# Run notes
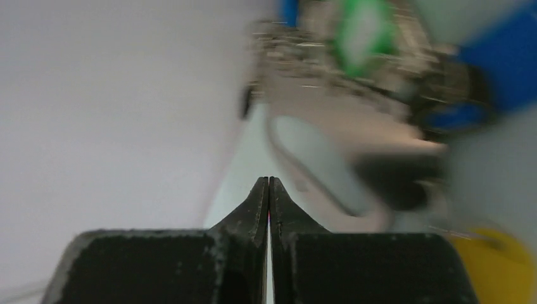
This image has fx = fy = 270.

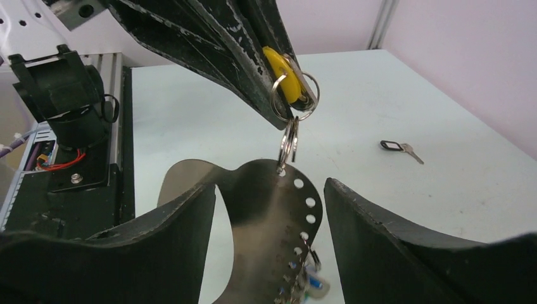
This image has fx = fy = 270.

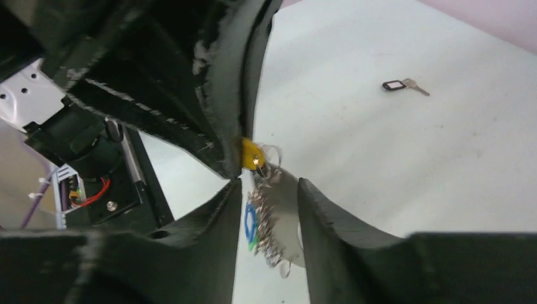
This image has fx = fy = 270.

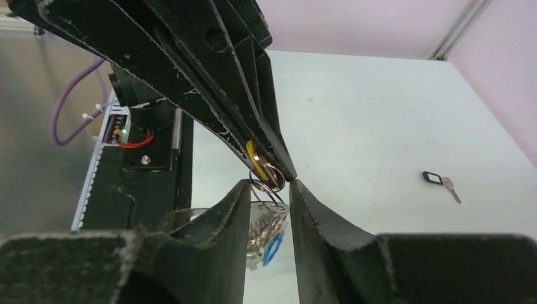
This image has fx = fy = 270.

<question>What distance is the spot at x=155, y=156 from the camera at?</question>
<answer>about 0.434 meters</answer>
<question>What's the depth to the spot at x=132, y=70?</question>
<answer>about 0.107 meters</answer>
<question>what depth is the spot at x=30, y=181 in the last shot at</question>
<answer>about 0.390 meters</answer>
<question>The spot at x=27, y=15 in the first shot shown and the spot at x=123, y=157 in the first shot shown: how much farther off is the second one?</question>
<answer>about 0.124 meters</answer>
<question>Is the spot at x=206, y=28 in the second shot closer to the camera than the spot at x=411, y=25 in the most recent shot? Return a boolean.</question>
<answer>true</answer>
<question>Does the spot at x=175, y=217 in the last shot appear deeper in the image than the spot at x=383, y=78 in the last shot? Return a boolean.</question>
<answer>false</answer>
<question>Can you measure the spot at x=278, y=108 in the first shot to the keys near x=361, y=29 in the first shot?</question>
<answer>about 0.088 meters</answer>
